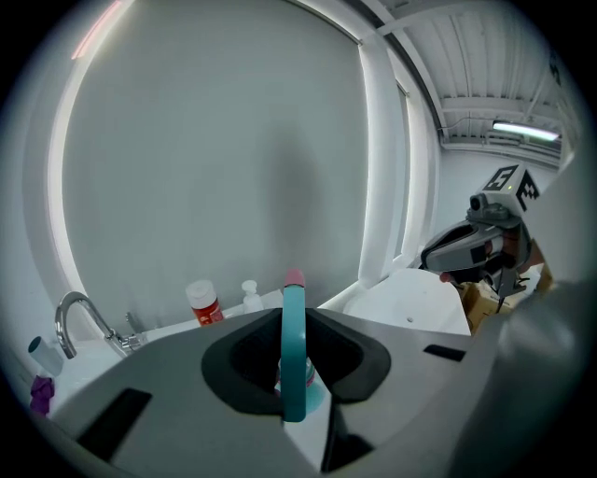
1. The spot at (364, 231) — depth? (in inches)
about 39 in
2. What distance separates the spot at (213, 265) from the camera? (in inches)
about 19 in
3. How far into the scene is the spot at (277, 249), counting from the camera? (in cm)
about 62 cm
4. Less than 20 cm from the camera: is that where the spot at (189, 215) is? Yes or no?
no
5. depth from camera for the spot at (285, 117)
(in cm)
about 47 cm
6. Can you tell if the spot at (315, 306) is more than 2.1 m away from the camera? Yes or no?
no
